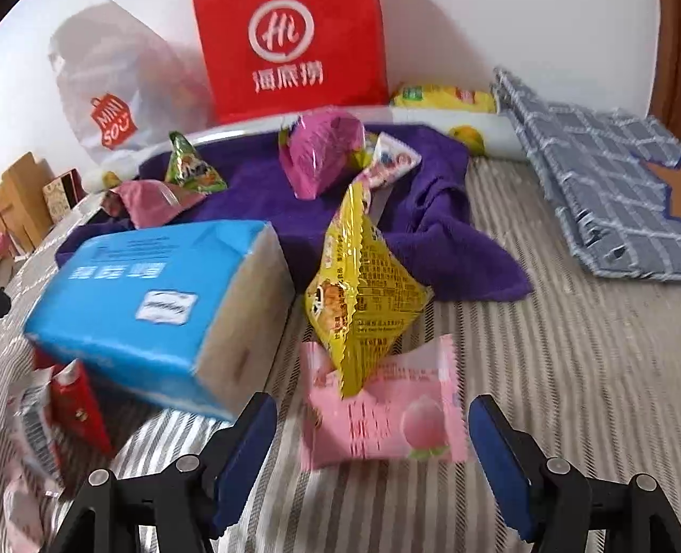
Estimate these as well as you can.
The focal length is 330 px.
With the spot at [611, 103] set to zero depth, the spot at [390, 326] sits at -22.8 centimeters.
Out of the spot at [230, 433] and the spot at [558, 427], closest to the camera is the spot at [230, 433].
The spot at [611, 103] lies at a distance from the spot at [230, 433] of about 63.0 centimeters.
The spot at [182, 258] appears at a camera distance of 13.3 centimeters.
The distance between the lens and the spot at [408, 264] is 16.4 centimeters.
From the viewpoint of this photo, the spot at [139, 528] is 9.5 centimeters away.
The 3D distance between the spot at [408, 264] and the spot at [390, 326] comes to 5.6 centimeters.
